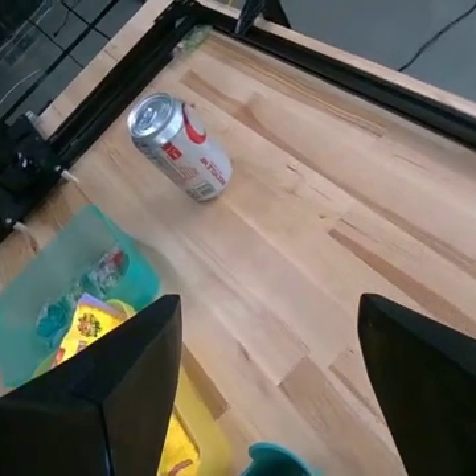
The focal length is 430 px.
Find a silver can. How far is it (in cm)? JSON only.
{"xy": [169, 136], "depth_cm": 41.3}
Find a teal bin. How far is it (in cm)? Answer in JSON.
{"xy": [90, 262], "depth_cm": 52.8}
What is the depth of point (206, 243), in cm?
47.9
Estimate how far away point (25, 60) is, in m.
2.946
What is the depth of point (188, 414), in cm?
37.8
